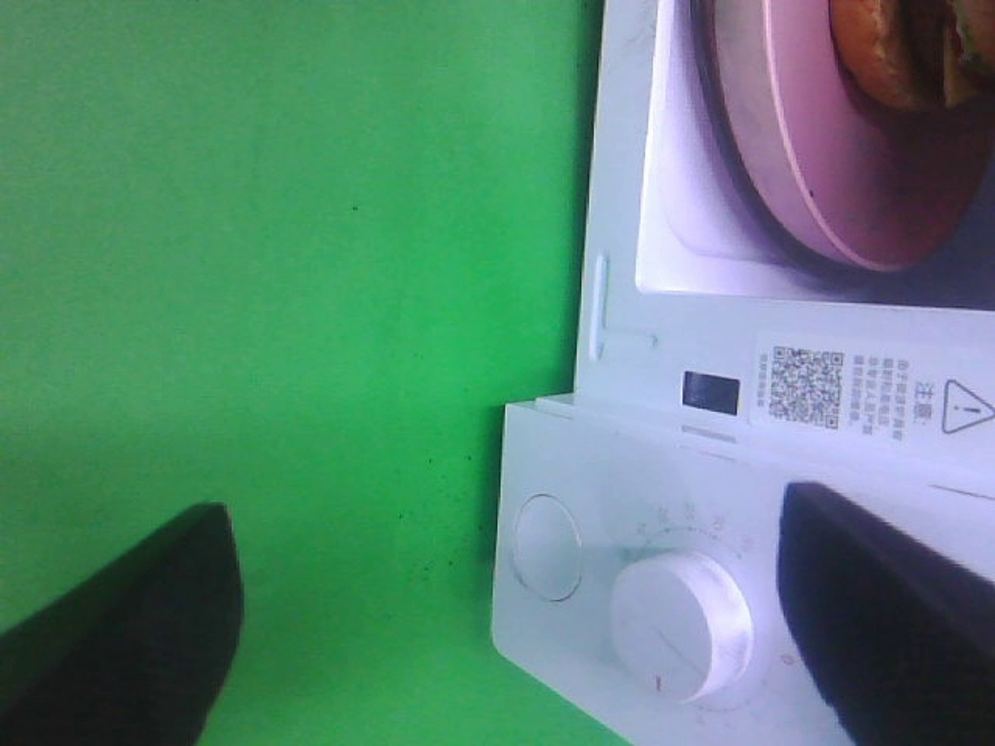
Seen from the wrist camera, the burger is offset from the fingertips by 6.6 inches right.
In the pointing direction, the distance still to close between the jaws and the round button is 5.0 inches.
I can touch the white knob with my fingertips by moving 1.9 inches right, 2.7 inches down and 2.5 inches forward.
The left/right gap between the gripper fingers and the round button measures 0.8 inches right.
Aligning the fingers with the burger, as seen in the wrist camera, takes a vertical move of 2.7 inches up.
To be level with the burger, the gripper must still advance 8.9 inches.
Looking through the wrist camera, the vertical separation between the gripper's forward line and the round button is 3.6 inches down.
